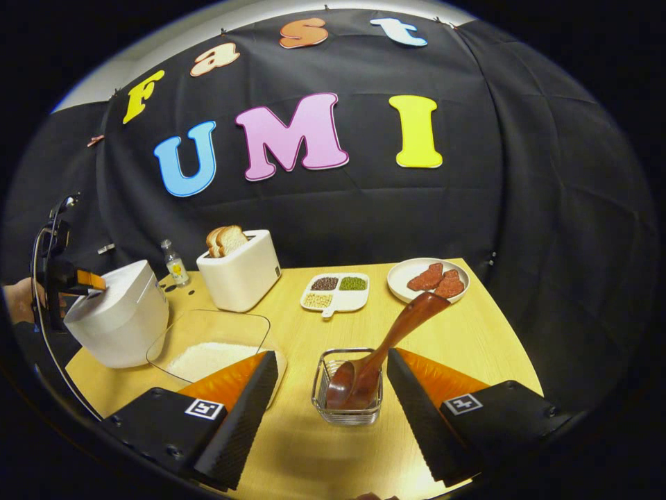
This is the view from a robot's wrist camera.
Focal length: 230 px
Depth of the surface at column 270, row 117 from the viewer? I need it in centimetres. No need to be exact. 61 centimetres
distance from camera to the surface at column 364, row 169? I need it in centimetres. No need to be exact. 67 centimetres
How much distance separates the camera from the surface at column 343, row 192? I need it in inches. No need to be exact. 28 inches
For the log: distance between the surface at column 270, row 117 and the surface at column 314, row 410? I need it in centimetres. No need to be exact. 87 centimetres
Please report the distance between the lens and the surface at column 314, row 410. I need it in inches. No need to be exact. 9 inches
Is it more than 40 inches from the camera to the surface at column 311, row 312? no
